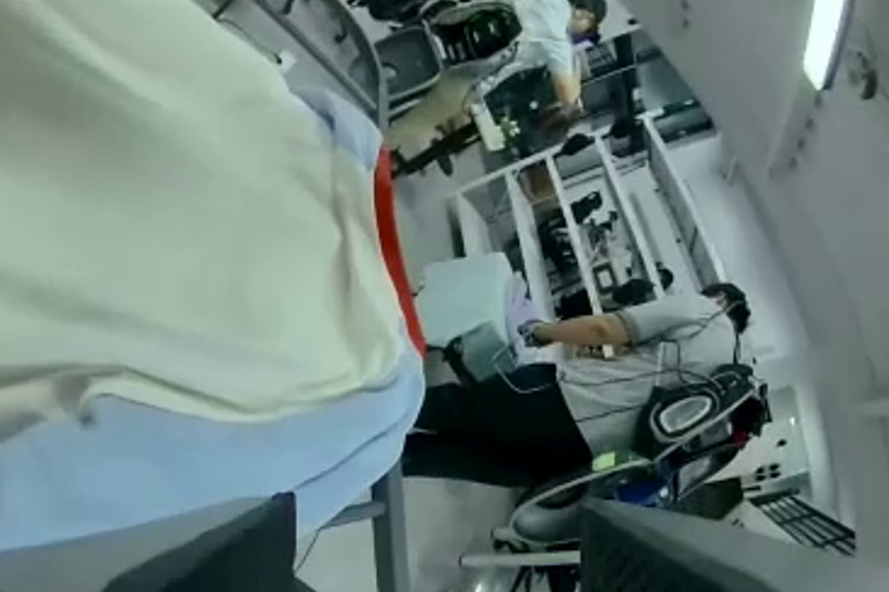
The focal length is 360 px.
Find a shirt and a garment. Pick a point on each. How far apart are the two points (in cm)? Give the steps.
Shirt: pixel (608, 394), depth ≈ 101.7 cm
Garment: pixel (499, 433), depth ≈ 115.2 cm
Gap across the image ≈ 33.9 cm
Depth gap = 115.2 − 101.7 = 13.5 cm
Distance = √(gap across the image² + depth gap²) = √(33.9² + 13.5²) = 36.5 cm
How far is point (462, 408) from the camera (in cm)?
123.9
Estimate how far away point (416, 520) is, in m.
1.727
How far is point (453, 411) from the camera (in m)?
1.264
